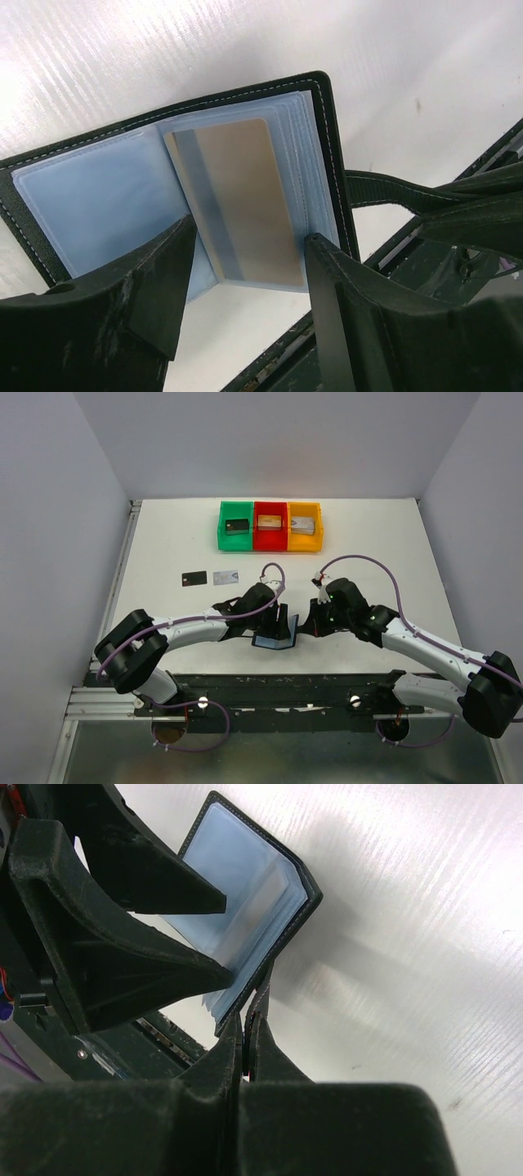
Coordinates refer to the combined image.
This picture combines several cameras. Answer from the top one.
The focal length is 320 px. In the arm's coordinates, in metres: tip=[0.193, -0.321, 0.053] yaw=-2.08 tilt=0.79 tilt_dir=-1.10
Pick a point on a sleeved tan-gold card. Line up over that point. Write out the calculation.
Sleeved tan-gold card: pixel (241, 200)
Going straight down, the gripper lands at: (243, 235)
Gap right in the image ≈ -0.002 m
Gap up in the image ≈ 0.018 m
Image right, in the arm's axes = (cos(yaw), sin(yaw)) = (cos(-2.08), sin(-2.08)) = (-0.487, -0.873)
Image up, in the arm's axes = (-sin(yaw), cos(yaw)) = (0.873, -0.487)
Move = gap right × image right + gap up × image up = -0.002 × (-0.487, -0.873) + 0.018 × (0.873, -0.487) = (0.017, -0.007) m
Target = tip + move = (0.193, -0.321) + (0.017, -0.007) = (0.210, -0.328) m
Distance to move = √(0.017² + (-0.007)²) = 0.018 m
Already lined up (within 0.02 m)? 0.018 < 0.02, so yes
